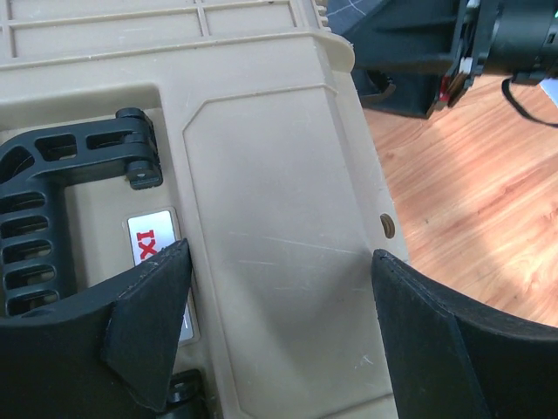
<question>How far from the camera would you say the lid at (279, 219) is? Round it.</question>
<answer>16 cm</answer>
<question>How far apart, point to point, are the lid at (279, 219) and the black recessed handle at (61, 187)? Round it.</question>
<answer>10 cm</answer>
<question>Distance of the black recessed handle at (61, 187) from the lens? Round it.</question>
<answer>16 cm</answer>
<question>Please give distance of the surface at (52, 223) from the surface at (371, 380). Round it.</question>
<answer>15 cm</answer>
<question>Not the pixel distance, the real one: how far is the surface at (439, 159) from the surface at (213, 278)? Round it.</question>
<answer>36 cm</answer>
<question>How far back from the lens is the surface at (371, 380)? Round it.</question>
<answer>14 cm</answer>
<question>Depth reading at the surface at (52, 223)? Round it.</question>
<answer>15 cm</answer>
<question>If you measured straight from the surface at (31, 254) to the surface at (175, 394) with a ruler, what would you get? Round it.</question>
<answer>9 cm</answer>
